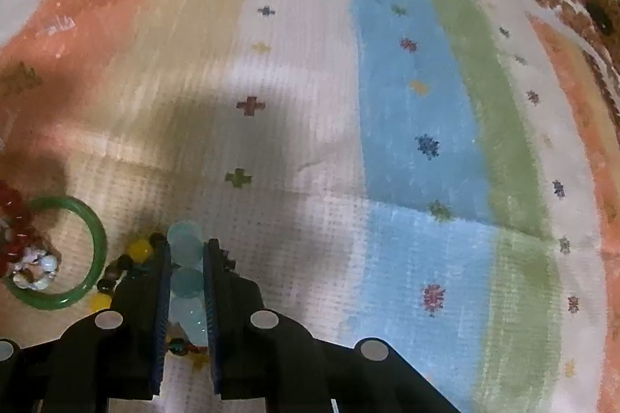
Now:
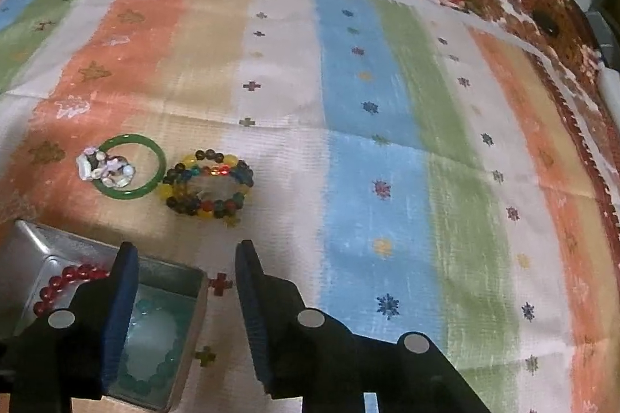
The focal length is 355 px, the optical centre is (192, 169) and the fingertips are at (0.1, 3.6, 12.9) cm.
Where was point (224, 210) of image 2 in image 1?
[189, 341]
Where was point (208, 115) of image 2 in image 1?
[176, 162]
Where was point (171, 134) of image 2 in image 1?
[116, 196]
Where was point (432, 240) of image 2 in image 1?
[480, 364]
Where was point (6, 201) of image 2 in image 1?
out of view
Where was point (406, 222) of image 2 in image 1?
[455, 345]
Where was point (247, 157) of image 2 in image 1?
[233, 246]
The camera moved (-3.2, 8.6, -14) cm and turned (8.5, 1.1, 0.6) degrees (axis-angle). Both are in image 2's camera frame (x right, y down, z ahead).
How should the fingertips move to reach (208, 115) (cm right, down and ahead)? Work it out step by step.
Same point in image 1: (176, 162)
Lens distortion: small
With the camera's turn undone = (176, 162) rotated by (-8.5, -1.1, -0.6) degrees = (169, 215)
Disparity in y = 215 - 115 = 100 px
Pixels from centre = 215 - 169 = 46 px
Depth = (focal length · move down - pixels from centre · move ahead) / disparity = (355 · 8.6 - 46 · (-14)) / 100 = (3053 - (-644)) / 100 = 3697 / 100 = 37.0 cm
Right of the camera = (x - centre x) · depth / focal length = (208 - 192) · 37.0 / 355 = 1.7 cm
Down from the camera = (y - centre y) · depth / focal length = (115 - 169) · 37.0 / 355 = -5.6 cm
From the fingertips = (right, down, depth) - fingertips = (1.7, -5.6, 37.0) - (0.1, 3.6, 12.9) = (1.6, -9.2, 24.1) cm
Would the fingertips close on that exact spot? no
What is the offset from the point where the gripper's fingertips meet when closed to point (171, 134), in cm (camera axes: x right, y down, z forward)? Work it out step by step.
Same point in image 1: (116, 196)
Lens distortion: small
With the camera's turn undone = (116, 196) rotated by (-8.5, -1.1, -0.6) degrees = (108, 251)
Disparity in y = 251 - 134 = 117 px
Pixels from centre = 251 - 169 = 82 px
Depth = (focal length · move down - pixels from centre · move ahead) / disparity = (355 · 8.6 - 82 · (-14)) / 117 = (3053 - (-1148)) / 117 = 4201 / 117 = 35.9 cm
Right of the camera = (x - centre x) · depth / focal length = (171 - 192) · 35.9 / 355 = -2.1 cm
Down from the camera = (y - centre y) · depth / focal length = (134 - 169) · 35.9 / 355 = -3.5 cm
From the fingertips = (right, down, depth) - fingertips = (-2.1, -3.5, 35.9) - (0.1, 3.6, 12.9) = (-2.2, -7.1, 23.0) cm
Would the fingertips close on that exact spot? no
